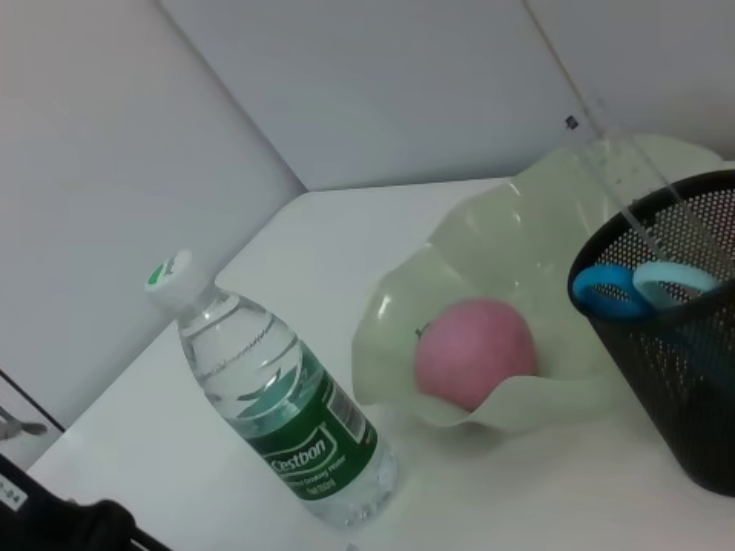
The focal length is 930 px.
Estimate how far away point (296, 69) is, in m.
0.828
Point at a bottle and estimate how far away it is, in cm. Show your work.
Position in the image: (257, 372)
Endpoints: (159, 265), (380, 510)
Apparent size = √((380 - 159)² + (510 - 265)²) = 330 px
True size ≈ 18.1 cm
Distance from the camera = focal length × true size / apparent size = 930 × 18.1 / 330 = 51.0 cm
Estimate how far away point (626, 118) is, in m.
0.597
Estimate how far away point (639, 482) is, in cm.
41.6
